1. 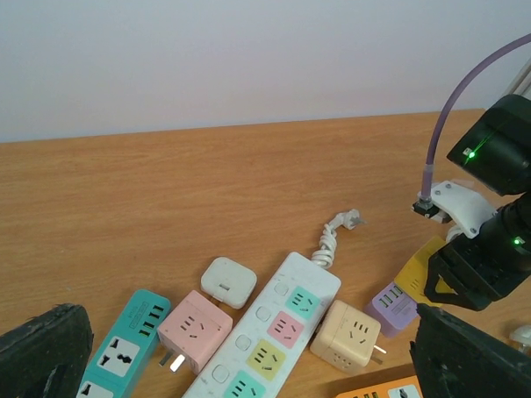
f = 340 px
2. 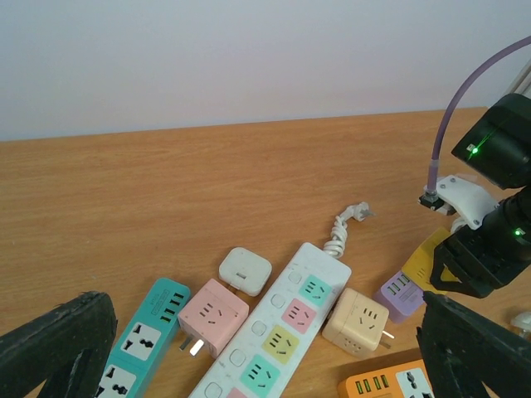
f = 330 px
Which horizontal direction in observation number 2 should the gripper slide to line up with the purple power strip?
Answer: right
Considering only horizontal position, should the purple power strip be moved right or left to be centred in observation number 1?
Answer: left
